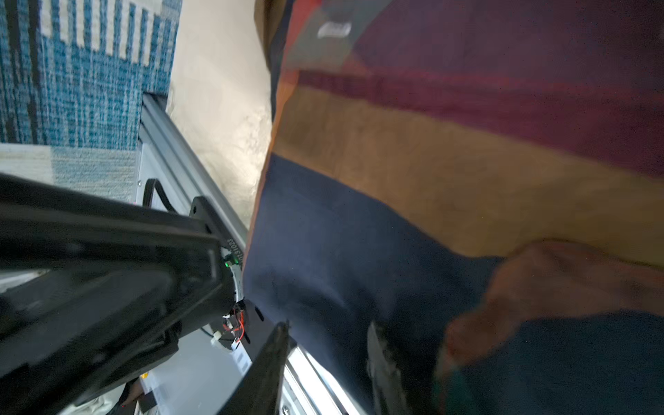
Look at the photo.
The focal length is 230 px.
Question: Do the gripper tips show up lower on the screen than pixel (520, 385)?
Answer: no

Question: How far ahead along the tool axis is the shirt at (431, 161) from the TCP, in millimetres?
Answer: 12

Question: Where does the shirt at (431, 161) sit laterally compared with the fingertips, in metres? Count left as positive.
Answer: -0.035

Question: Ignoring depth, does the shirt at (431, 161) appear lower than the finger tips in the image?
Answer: no

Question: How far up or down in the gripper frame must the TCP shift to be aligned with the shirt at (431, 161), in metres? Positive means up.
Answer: 0.065

